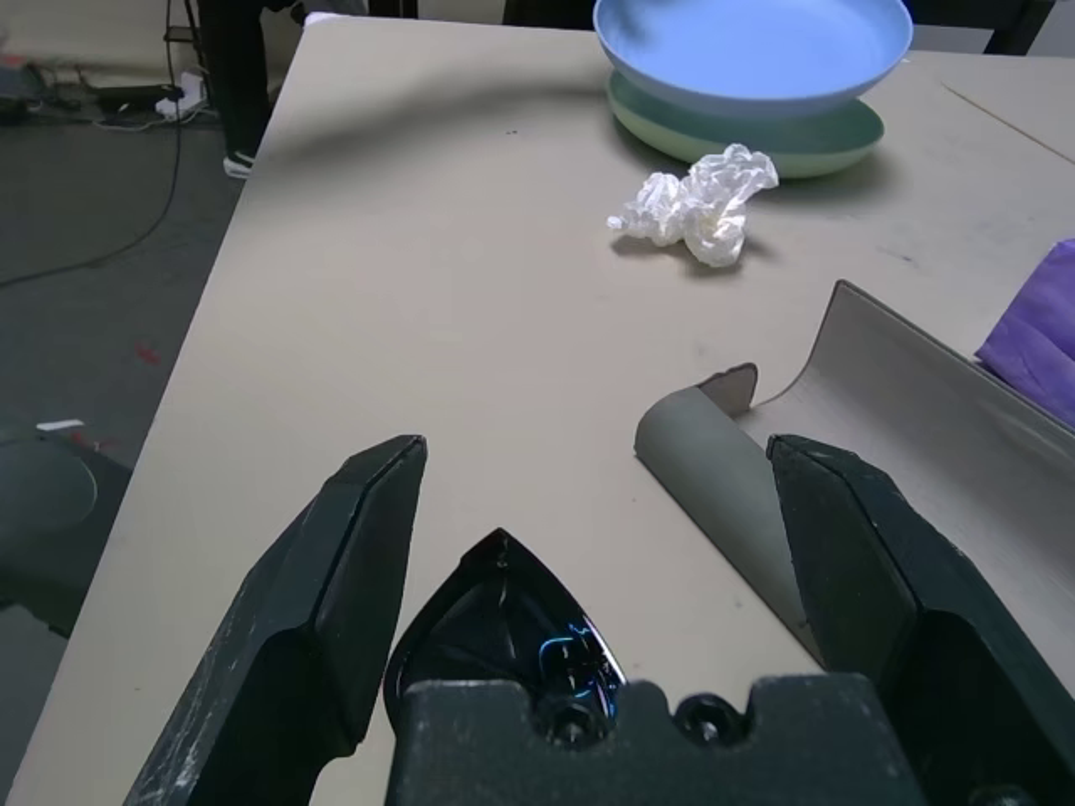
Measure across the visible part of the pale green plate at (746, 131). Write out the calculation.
Real size: about 16.1 cm
Endpoints: (617, 116), (872, 146)
Apparent size = sqrt((872 - 617)^2 + (146 - 116)^2) = 257 px
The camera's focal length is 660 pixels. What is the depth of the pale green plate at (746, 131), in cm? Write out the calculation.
Distance = focal length * real size / apparent size = 660 * 16.1 / 257 = 41.3 cm
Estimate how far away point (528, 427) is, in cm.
23.8
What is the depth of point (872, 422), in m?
0.241
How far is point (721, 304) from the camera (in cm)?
30.9
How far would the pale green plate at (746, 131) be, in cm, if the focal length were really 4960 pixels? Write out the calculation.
Distance = focal length * real size / apparent size = 4960 * 16.1 / 257 = 310.7 cm
